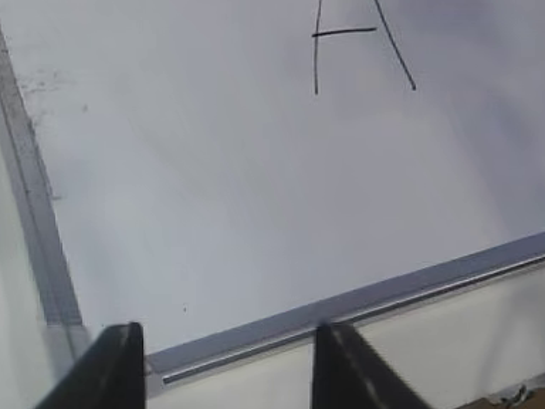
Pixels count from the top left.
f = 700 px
### Does pixel (x=182, y=3) appear closer to the camera than pixel (x=97, y=198) in this picture? True or false?
False

### How far from the camera would you say pixel (x=136, y=120) is?
39.3 cm

### I'd like the distance from the camera to pixel (x=364, y=321).
37.7 cm

### Pixel (x=64, y=0): less than 20 cm from camera? True or false?
False

